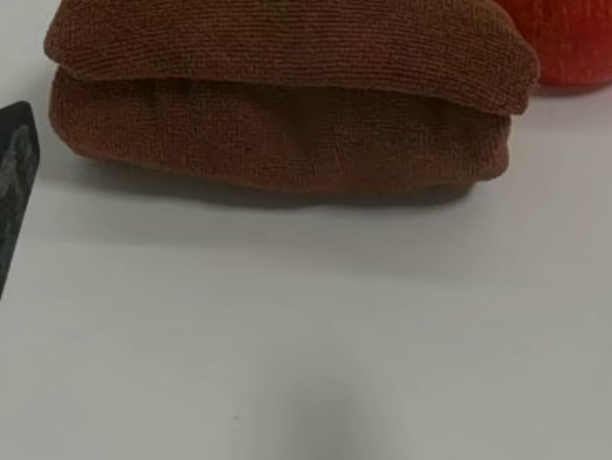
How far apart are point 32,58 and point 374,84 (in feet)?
0.473

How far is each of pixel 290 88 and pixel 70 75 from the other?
0.057 m

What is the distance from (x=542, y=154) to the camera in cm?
27.6

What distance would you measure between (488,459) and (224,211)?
0.099 metres

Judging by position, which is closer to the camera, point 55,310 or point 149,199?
point 55,310

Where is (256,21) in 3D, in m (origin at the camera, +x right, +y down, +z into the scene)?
(-0.012, -0.051, 0.213)

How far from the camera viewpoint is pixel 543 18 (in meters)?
0.265

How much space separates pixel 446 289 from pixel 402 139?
4.1 cm

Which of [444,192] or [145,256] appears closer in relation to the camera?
[145,256]

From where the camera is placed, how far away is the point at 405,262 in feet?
0.800

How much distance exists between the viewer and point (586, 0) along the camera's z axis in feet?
0.847

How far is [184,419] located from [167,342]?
2.2 cm

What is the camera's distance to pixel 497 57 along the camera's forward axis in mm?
212

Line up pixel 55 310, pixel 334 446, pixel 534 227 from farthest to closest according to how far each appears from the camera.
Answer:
pixel 534 227
pixel 55 310
pixel 334 446

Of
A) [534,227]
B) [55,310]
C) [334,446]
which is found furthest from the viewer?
[534,227]

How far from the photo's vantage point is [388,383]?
0.714 feet

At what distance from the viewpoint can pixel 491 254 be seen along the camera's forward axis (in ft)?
0.811

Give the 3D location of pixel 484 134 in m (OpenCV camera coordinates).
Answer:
(0.046, -0.025, 0.230)

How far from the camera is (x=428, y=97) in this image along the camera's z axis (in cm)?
21.8

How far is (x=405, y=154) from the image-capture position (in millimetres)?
233

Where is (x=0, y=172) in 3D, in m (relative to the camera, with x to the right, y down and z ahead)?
(-0.037, -0.007, 0.106)

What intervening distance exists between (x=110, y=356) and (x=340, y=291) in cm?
6.1
